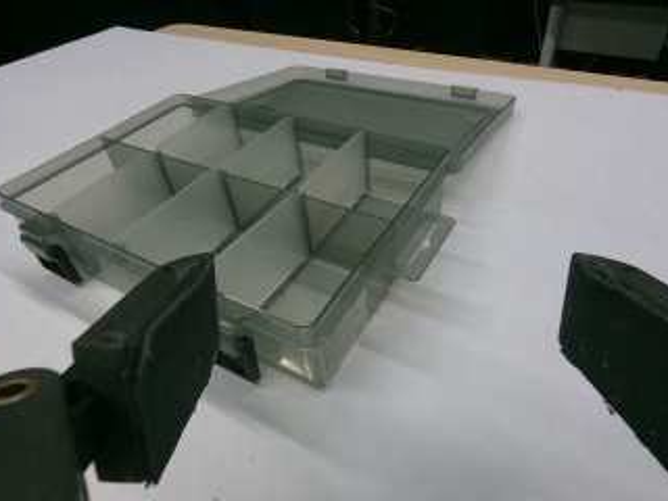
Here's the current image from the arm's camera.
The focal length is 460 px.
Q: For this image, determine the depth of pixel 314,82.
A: 39.7cm.
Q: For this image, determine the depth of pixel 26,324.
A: 22.0cm.
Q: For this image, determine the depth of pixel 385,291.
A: 21.1cm.
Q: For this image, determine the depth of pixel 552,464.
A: 15.0cm.
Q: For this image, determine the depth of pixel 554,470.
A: 14.8cm.
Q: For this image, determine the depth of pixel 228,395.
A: 18.1cm.
